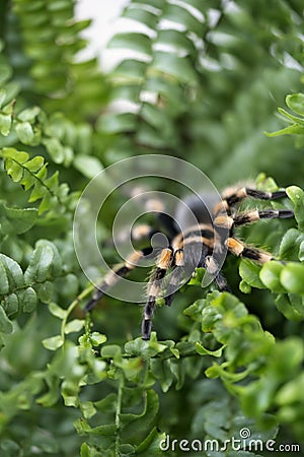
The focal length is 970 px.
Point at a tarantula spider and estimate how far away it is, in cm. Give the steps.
Position in the image: (195, 246)
Edge pixels: (85, 311), (284, 191)
Size in pixels = sqrt((284 - 85)^2 + (311 - 191)^2) = 232 px
True size ≈ 12.5 cm
Distance = focal length * true size / size in pixels = 970 * 12.5 / 232 = 52.3 cm
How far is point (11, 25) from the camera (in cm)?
65.8
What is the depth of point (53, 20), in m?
0.66
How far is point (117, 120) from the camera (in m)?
0.68
